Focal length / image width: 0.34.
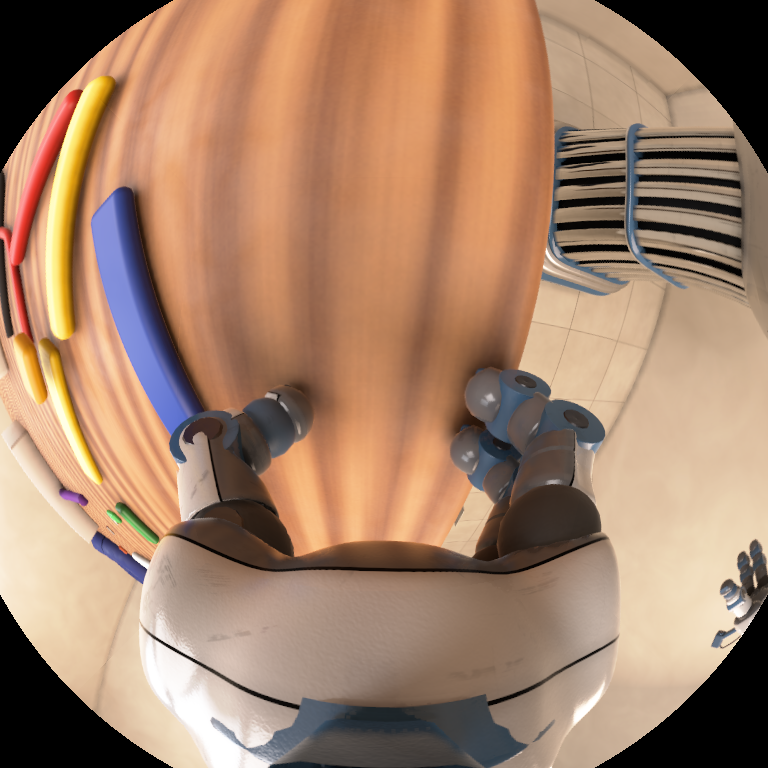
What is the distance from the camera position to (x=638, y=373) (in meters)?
0.909

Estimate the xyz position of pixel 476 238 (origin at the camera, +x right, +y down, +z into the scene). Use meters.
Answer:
(0.033, -0.051, 0.080)

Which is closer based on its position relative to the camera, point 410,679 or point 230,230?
point 410,679

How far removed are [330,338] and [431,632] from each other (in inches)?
3.80

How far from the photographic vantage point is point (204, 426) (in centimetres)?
7.2

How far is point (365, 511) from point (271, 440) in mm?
103

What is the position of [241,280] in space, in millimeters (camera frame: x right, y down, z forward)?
(-56, -41, 88)

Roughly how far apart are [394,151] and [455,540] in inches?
80.62

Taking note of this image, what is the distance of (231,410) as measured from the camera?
0.084 metres

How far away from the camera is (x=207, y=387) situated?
11.4 cm

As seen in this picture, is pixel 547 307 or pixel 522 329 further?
pixel 547 307

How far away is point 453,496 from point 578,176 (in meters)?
0.677

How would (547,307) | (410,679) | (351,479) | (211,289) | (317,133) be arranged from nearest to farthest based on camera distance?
(410,679), (317,133), (211,289), (351,479), (547,307)

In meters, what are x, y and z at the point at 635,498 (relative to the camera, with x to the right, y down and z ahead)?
(1.270, 0.578, 0.806)

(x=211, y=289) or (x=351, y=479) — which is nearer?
(x=211, y=289)

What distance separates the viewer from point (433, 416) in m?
0.119

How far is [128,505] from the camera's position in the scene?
0.226 metres

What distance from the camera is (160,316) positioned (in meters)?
0.090

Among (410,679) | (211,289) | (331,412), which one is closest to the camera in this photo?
(410,679)

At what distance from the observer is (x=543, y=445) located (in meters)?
0.061

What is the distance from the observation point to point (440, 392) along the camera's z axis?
112 mm

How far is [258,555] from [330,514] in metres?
0.142

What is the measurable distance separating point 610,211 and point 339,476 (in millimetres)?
615
